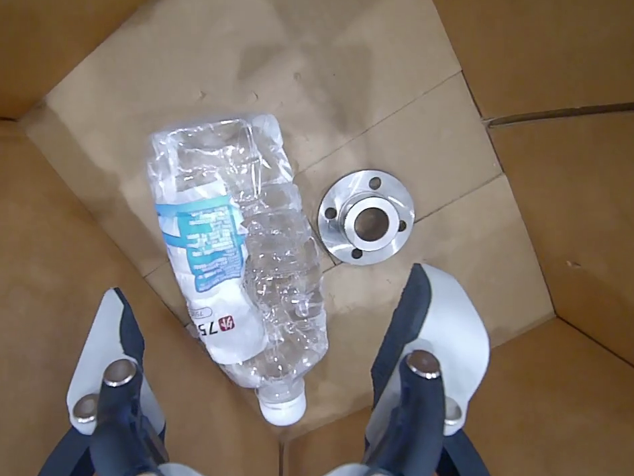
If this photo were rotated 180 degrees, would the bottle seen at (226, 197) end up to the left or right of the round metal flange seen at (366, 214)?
right
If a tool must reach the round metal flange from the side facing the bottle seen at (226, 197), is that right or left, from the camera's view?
left
